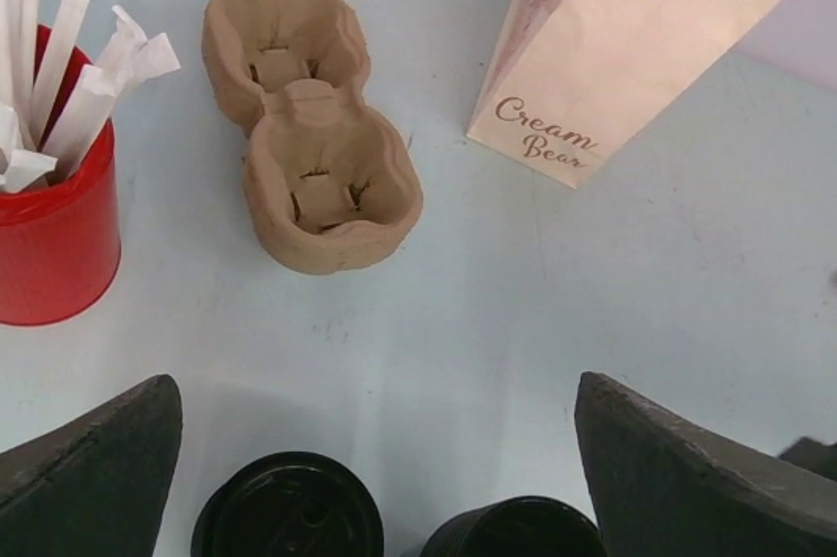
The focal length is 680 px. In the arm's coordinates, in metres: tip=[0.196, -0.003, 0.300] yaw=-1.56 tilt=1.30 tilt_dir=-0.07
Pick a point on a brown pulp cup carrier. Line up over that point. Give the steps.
Brown pulp cup carrier: pixel (332, 188)
Going straight down, the gripper lands at: (257, 507)
Gap right in the image ≈ 0.042 m
Gap up in the image ≈ 0.225 m
Image right, in the arm's axes = (cos(yaw), sin(yaw)) = (cos(-1.56), sin(-1.56)) = (0.011, -1.000)
Image up, in the arm's axes = (-sin(yaw), cos(yaw)) = (1.000, 0.011)
Move = gap right × image right + gap up × image up = 0.042 × (0.011, -1.000) + 0.225 × (1.000, 0.011) = (0.225, -0.040) m
Target = tip + move = (0.196, -0.003) + (0.225, -0.040) = (0.421, -0.043) m
Distance to move = √(0.225² + (-0.040)²) = 0.229 m
Lined up to begin with (within 0.02 m)? 0.229 ≥ 0.02, so no
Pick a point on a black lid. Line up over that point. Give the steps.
Black lid: pixel (285, 542)
Going straight down, the gripper lands at: (257, 507)
Gap right in the image ≈ 0.016 m
Gap up in the image ≈ -0.015 m
Image right, in the arm's axes = (cos(yaw), sin(yaw)) = (cos(-1.56), sin(-1.56)) = (0.011, -1.000)
Image up, in the arm's axes = (-sin(yaw), cos(yaw)) = (1.000, 0.011)
Move = gap right × image right + gap up × image up = 0.016 × (0.011, -1.000) + (-0.015) × (1.000, 0.011) = (-0.015, -0.016) m
Target = tip + move = (0.196, -0.003) + (-0.015, -0.016) = (0.181, -0.019) m
Distance to move = √((-0.015)² + (-0.016)²) = 0.022 m
Lined up to begin with (within 0.02 m)? 0.022 ≥ 0.02, so no
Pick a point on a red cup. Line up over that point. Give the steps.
Red cup: pixel (21, 249)
Going straight down, the gripper lands at: (257, 507)
Gap right in the image ≈ -0.125 m
Gap up in the image ≈ 0.113 m
Image right, in the arm's axes = (cos(yaw), sin(yaw)) = (cos(-1.56), sin(-1.56)) = (0.011, -1.000)
Image up, in the arm's axes = (-sin(yaw), cos(yaw)) = (1.000, 0.011)
Move = gap right × image right + gap up × image up = -0.125 × (0.011, -1.000) + 0.113 × (1.000, 0.011) = (0.112, 0.126) m
Target = tip + move = (0.196, -0.003) + (0.112, 0.126) = (0.308, 0.123) m
Distance to move = √(0.112² + 0.126²) = 0.169 m
Lined up to begin with (within 0.02 m)? 0.169 ≥ 0.02, so no
